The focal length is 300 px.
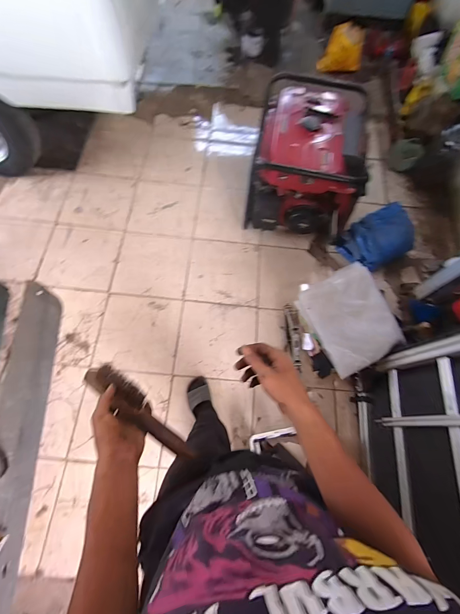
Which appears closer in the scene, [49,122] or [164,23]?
[49,122]

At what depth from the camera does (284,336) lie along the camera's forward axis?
1.559m

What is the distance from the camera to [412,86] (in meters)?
1.856

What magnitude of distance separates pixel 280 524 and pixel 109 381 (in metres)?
0.348

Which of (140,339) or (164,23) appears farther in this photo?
(164,23)

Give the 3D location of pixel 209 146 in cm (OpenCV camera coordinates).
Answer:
(-14.1, -109.0, 202.3)

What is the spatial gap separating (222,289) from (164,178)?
82.5cm

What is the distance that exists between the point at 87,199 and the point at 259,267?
1.075 meters

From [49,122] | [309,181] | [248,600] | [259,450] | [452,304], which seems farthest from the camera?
[49,122]

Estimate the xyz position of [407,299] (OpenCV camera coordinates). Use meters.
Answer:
(1.016, -0.042, 1.703)

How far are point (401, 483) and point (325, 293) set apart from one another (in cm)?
76.3

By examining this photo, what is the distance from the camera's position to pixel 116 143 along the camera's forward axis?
1922mm

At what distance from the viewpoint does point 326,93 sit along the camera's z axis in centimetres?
146.0

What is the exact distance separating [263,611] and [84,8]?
1.410 metres

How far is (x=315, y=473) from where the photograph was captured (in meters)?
0.441

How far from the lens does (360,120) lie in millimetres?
1460

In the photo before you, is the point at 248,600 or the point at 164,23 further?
the point at 164,23

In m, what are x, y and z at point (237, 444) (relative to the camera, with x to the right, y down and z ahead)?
(0.034, 0.629, 1.365)

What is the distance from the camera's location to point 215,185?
186.8 cm

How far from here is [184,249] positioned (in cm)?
174.1

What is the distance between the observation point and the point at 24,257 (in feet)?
5.337

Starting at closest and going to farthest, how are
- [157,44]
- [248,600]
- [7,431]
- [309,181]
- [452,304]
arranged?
[248,600] → [7,431] → [309,181] → [452,304] → [157,44]

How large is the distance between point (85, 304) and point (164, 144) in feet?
3.899
